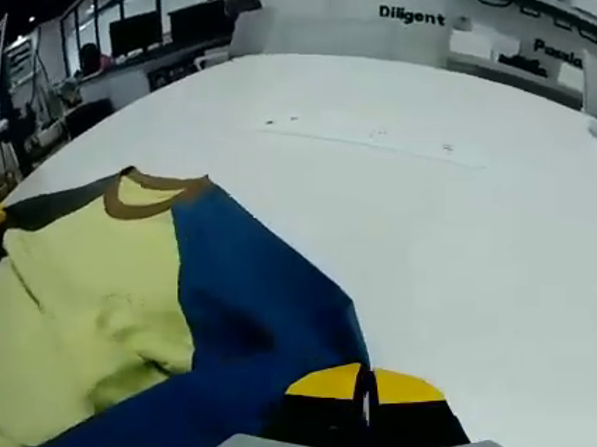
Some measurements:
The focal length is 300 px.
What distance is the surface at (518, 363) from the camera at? 11.7 cm
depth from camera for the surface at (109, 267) 20.1 cm
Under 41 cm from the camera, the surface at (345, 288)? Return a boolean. true
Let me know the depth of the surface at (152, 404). 11.0 cm
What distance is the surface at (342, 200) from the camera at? 24.1 cm
